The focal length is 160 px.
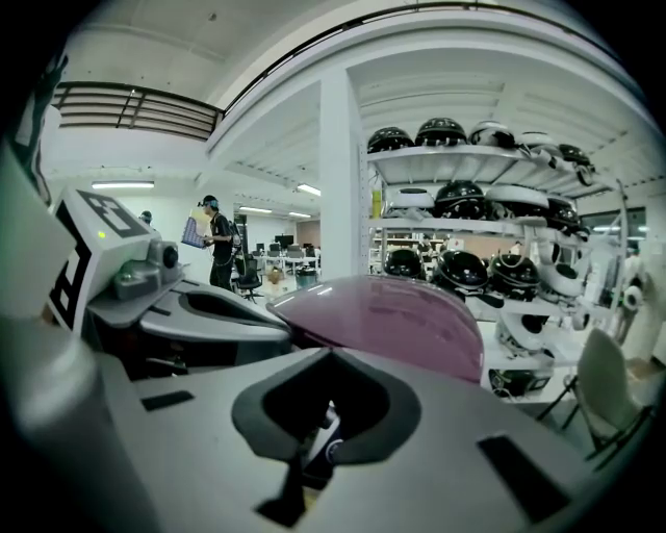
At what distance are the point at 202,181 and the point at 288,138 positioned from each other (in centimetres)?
207.0

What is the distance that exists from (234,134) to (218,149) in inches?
21.45

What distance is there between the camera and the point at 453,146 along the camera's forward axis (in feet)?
1.921

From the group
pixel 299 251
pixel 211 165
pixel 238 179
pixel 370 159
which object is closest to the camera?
pixel 370 159

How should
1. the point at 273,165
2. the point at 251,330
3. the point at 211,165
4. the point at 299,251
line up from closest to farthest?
the point at 251,330 → the point at 211,165 → the point at 273,165 → the point at 299,251

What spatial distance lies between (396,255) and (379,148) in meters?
0.710

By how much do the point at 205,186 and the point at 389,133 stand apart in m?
3.998

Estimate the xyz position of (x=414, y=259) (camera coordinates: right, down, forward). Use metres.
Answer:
(0.555, -0.058, 1.017)

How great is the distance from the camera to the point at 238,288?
311.2 cm

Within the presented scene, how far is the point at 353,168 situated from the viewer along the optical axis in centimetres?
83.4

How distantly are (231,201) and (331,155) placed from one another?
3.782 m

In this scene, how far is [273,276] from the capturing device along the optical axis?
176.4 cm

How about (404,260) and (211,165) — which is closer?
(404,260)

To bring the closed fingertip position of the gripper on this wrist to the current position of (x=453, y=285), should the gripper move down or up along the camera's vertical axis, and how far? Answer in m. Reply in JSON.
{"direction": "down", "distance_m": 0.051}

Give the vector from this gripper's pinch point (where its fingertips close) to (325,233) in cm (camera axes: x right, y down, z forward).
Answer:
(-5.0, -26.5, 84.6)

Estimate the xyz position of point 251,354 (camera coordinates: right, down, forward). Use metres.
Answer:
(-0.053, 0.056, 0.087)

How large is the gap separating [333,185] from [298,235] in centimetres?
559.9

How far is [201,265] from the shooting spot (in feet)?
9.640

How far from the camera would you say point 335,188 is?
86.8 centimetres

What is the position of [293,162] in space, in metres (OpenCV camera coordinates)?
(-0.760, -1.976, 2.578)

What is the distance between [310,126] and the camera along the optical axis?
157.8cm

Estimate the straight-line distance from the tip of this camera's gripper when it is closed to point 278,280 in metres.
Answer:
1.849

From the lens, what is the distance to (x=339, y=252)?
3.037 ft

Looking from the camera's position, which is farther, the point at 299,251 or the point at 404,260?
the point at 299,251

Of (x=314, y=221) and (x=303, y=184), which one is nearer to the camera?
(x=303, y=184)

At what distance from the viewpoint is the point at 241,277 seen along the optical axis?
3.295 metres

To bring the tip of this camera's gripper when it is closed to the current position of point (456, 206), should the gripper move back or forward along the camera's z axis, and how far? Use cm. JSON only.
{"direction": "forward", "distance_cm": 55.2}
